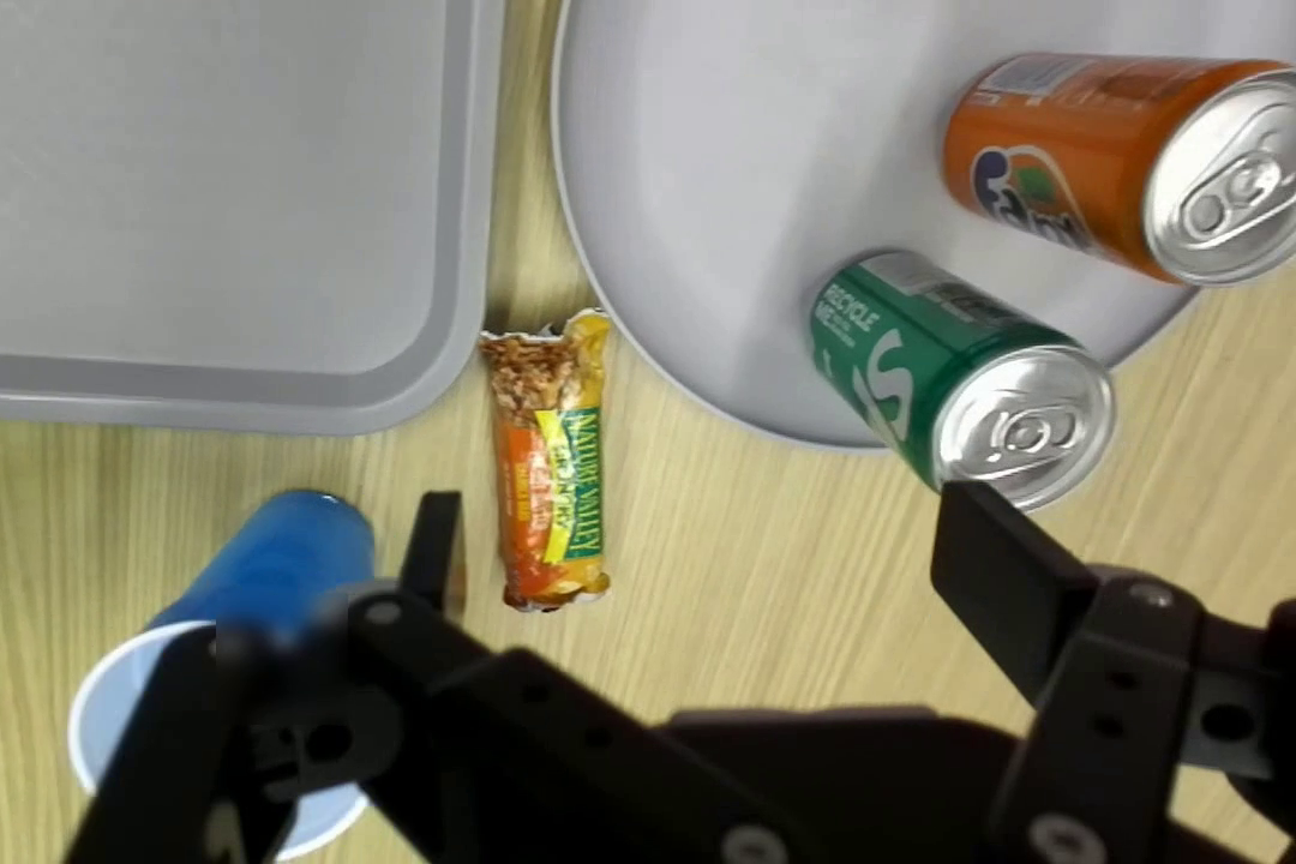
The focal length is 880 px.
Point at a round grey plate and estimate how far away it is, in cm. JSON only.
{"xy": [749, 109], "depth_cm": 30.9}
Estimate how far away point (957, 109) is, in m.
0.307
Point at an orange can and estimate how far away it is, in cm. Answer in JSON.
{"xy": [1122, 154], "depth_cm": 22.7}
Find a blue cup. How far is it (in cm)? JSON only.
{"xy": [295, 556], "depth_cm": 30.9}
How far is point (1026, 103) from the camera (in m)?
0.271
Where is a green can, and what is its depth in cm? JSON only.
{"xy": [973, 385], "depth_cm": 24.1}
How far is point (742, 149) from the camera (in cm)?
31.4
